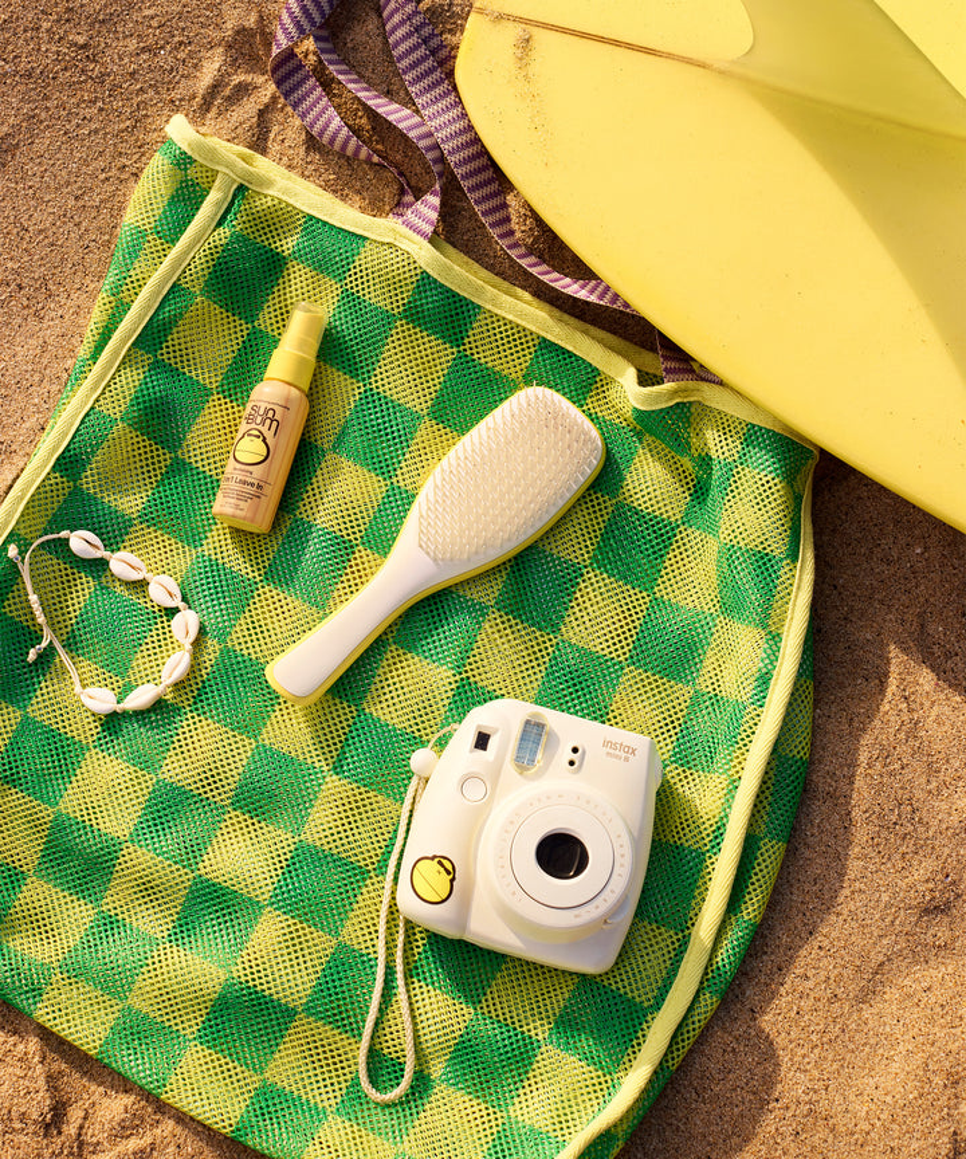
Operator: Tell me the distance from the viewpoint to the yellow bottle cap at [298, 346].
Robot: 82.6 centimetres
Operator: Tell me the distance from the viewpoint to the white hair brush at [459, 526].
Robot: 82.0 centimetres
Operator: Tell me the distance from the viewpoint to the white instax camera at [534, 835].
Robot: 77.2 centimetres
Operator: Tell me the distance from the viewpoint to point [454, 189].
Robot: 88.2 centimetres
Operator: Tell me the distance from the viewpoint to the sun bum spray bottle at [271, 428].
Robot: 82.3 centimetres
